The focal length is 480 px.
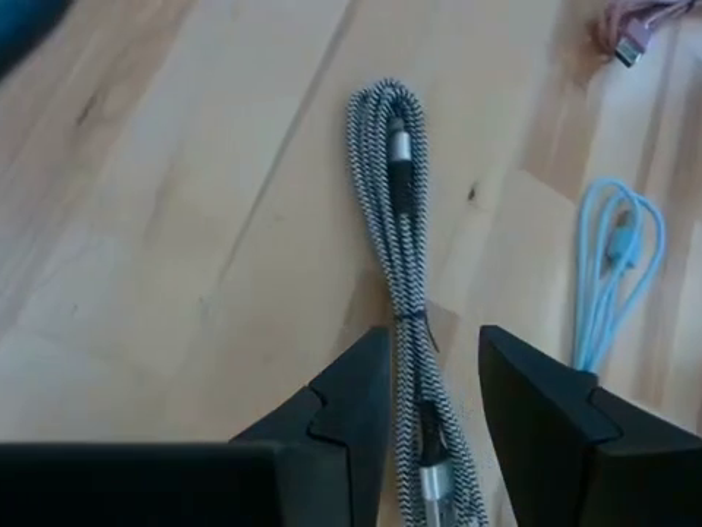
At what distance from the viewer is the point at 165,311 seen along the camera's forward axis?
0.146 metres

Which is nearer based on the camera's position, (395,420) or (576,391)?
(576,391)

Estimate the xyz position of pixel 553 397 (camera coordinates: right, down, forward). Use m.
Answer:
(0.030, 0.020, 0.068)

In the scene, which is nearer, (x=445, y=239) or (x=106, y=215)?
(x=106, y=215)

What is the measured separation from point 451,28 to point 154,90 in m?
0.122

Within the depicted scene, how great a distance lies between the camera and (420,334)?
158 millimetres

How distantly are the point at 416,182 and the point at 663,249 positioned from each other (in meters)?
0.161

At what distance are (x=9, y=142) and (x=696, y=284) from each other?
0.308 meters

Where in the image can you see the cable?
[399, 220]

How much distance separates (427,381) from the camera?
0.157 m

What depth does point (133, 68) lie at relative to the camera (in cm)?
15.0

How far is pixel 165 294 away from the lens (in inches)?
5.77

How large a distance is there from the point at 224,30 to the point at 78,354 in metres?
0.111

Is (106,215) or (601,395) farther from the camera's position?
(106,215)

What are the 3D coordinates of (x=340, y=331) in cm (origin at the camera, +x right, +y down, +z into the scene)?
(-0.3, 2.4, 16.6)

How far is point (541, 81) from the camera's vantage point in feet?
0.706

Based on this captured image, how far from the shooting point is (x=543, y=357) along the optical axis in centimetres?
8.4

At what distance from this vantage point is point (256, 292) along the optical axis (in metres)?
0.157
